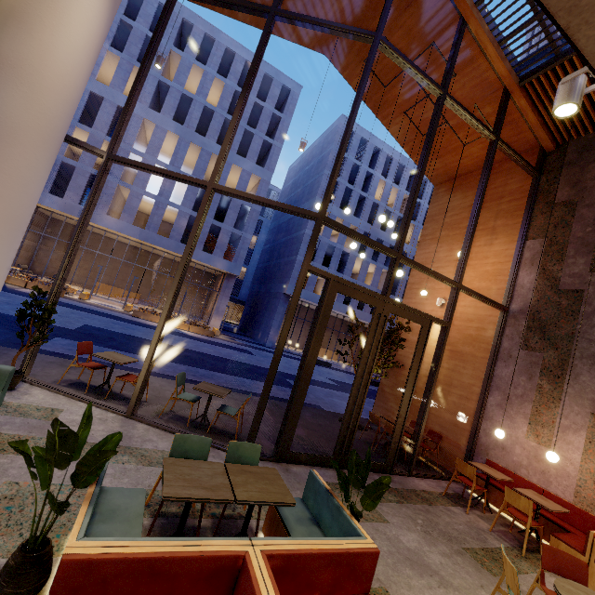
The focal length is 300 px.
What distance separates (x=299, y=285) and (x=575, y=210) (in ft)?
24.0

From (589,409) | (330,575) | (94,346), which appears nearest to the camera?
(330,575)

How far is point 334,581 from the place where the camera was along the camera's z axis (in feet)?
8.01

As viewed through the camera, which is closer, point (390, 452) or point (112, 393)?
point (112, 393)

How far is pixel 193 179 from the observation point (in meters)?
5.82

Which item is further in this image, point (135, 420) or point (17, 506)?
point (135, 420)

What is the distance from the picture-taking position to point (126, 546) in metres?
1.91

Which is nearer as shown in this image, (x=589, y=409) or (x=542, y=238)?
(x=589, y=409)

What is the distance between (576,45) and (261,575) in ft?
12.9

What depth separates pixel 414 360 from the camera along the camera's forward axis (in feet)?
22.2

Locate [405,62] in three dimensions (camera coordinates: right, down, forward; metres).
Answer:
(2.32, -5.04, 6.38)

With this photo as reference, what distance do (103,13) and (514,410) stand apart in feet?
37.3

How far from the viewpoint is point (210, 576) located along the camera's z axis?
6.69ft

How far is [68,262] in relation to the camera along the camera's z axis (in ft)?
19.0

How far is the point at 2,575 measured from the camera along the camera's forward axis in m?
2.06

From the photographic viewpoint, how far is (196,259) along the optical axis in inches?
1083

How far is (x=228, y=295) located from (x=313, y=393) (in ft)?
57.8

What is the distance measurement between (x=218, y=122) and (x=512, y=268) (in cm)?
2847

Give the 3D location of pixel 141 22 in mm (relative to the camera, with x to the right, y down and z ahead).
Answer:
(-13168, -23230, 25156)

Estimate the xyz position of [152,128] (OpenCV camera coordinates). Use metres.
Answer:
(-13.14, -15.24, 26.88)

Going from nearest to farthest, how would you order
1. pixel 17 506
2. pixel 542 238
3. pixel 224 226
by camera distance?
pixel 17 506, pixel 542 238, pixel 224 226

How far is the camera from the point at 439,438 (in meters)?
8.02

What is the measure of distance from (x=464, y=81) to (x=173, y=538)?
11435 millimetres
